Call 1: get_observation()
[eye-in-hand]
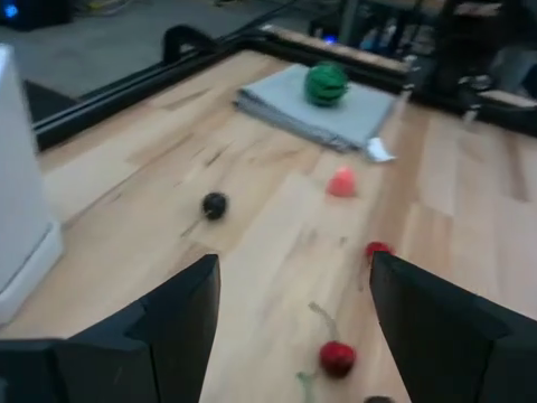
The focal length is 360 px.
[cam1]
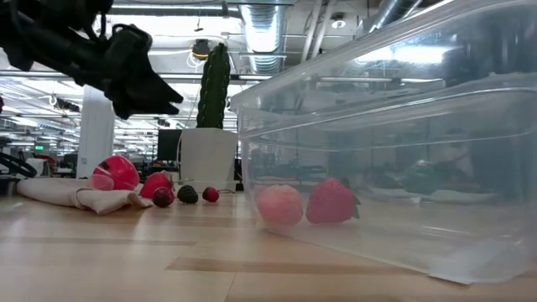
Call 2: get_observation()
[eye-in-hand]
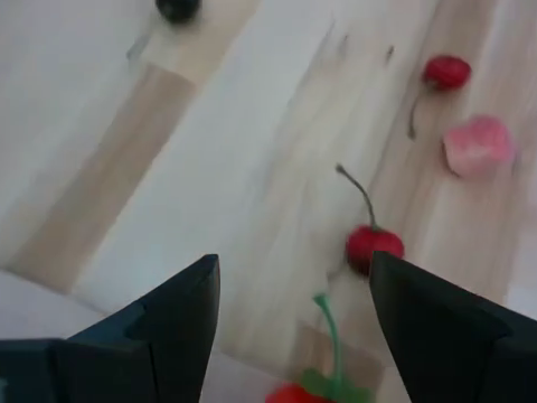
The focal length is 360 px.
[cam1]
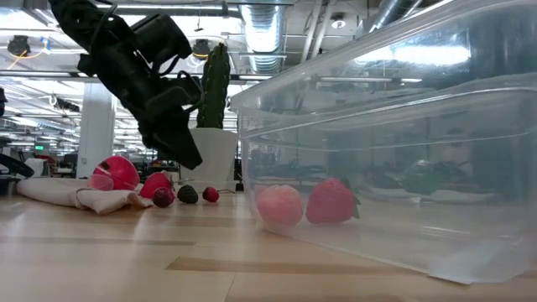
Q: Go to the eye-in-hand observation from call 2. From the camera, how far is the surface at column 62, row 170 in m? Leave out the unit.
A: 0.161
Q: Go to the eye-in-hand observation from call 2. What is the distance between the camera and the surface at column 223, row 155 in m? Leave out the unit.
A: 0.174
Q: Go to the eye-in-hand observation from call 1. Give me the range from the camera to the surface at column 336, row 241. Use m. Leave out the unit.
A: 0.330
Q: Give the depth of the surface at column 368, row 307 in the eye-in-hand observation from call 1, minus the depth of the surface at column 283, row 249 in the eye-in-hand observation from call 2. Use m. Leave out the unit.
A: 0.118
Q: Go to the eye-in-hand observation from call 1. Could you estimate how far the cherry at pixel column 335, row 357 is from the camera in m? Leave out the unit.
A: 0.229
